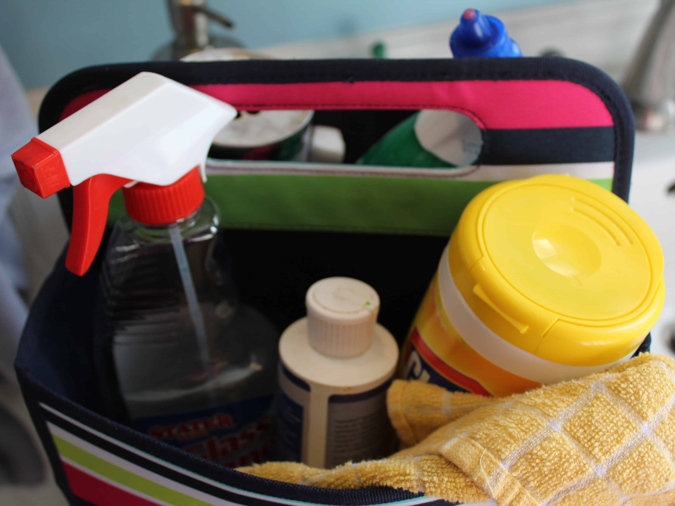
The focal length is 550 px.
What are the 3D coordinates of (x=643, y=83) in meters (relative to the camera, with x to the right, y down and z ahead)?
(0.34, -0.19, 0.61)

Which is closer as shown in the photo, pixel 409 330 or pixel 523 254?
pixel 523 254

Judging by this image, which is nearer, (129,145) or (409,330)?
(129,145)

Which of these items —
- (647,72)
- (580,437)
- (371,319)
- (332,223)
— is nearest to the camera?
(580,437)

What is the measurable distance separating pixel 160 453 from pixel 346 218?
181 mm

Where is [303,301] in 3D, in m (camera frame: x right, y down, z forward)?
(-0.03, 0.04, 0.41)

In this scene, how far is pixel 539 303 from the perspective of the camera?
0.23 m

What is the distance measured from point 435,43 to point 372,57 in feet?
0.88

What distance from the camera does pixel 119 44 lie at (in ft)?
1.81

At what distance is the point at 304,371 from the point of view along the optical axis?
1.00 ft

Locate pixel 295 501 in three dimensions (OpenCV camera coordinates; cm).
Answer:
(-2, 10, 22)

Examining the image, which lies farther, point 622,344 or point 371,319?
point 371,319

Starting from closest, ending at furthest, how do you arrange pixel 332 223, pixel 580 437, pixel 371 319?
pixel 580 437, pixel 371 319, pixel 332 223

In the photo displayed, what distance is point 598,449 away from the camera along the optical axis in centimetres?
22

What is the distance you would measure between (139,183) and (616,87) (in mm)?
258

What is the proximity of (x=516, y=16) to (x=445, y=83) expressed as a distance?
416mm

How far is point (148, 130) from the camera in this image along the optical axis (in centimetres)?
24

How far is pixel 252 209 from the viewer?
35cm

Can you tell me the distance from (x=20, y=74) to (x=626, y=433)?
591 mm

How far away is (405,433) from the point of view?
303mm

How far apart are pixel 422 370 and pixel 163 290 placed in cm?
17

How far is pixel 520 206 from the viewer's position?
10.9 inches

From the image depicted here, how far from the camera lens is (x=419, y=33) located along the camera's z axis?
0.63m
